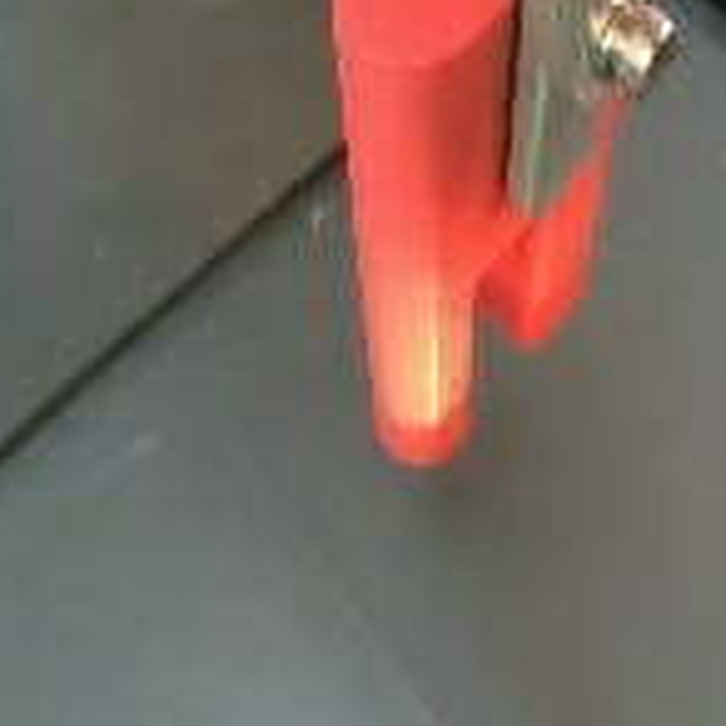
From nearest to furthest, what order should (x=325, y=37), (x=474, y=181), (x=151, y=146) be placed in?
1. (x=474, y=181)
2. (x=151, y=146)
3. (x=325, y=37)

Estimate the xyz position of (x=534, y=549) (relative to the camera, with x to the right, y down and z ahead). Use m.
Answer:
(0.054, 0.043, 0.243)

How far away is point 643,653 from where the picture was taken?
0.745 ft

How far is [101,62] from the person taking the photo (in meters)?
0.268

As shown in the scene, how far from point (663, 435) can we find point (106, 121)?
205 mm

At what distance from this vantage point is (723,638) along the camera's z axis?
22.6cm

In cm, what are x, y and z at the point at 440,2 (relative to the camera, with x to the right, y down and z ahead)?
(1.2, -4.4, 12.2)

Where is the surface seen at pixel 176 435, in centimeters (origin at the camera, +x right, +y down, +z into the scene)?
(-6.2, 1.8, 27.4)

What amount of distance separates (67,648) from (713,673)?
0.628ft

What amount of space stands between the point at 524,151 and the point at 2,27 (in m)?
0.195

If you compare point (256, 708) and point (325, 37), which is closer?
point (256, 708)

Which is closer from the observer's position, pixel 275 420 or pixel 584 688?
pixel 584 688

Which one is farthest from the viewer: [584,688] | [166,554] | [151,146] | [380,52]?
[151,146]

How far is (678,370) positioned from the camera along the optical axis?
26.1 centimetres

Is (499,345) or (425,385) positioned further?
(499,345)

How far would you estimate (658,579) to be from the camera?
0.235 m

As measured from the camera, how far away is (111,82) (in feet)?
0.888

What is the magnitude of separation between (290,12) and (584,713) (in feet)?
0.687

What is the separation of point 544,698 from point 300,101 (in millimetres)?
181

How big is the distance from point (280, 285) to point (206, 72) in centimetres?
6.4

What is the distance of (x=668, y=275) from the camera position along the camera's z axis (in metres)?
0.277

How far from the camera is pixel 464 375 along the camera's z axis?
182 mm

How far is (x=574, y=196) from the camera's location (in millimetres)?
172
